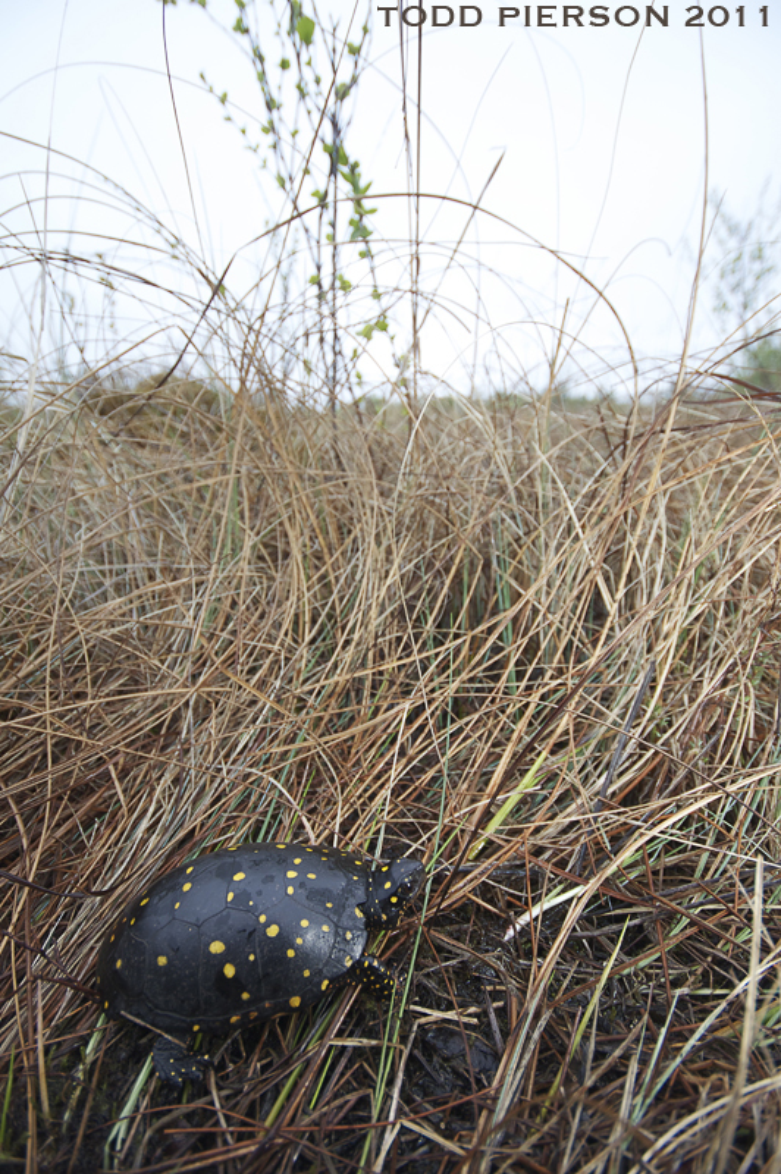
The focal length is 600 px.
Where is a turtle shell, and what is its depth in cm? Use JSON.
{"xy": [235, 938], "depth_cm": 20.8}
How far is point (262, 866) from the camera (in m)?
0.217
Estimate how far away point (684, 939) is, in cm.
23.0
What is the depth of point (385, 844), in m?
0.268
